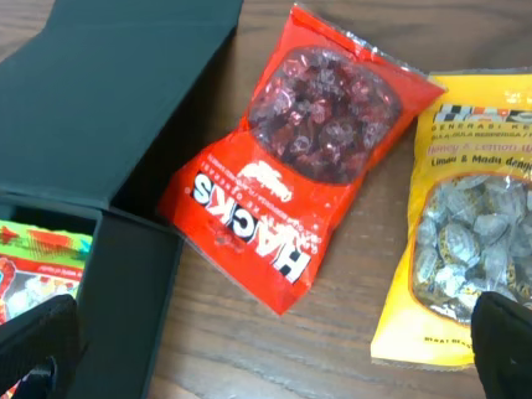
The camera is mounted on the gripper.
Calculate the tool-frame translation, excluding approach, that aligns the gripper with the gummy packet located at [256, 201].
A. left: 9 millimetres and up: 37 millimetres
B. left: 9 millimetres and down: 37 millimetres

B.

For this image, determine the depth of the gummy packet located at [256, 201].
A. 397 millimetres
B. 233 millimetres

B.

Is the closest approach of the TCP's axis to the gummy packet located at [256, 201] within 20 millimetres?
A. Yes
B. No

B.

